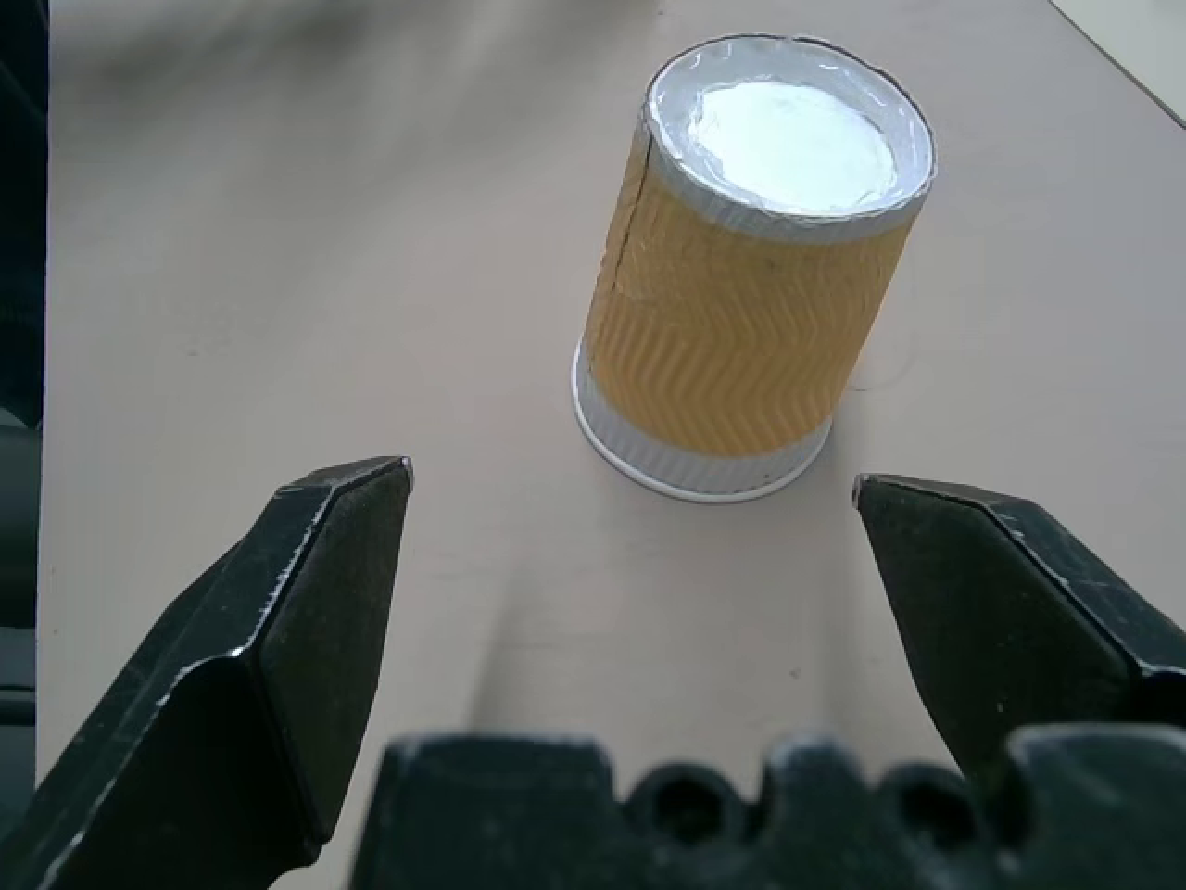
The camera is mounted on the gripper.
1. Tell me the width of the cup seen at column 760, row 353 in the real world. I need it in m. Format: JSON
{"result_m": 0.06}
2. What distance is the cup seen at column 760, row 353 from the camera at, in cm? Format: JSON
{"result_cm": 14}
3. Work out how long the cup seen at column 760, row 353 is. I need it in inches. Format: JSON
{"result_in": 4}
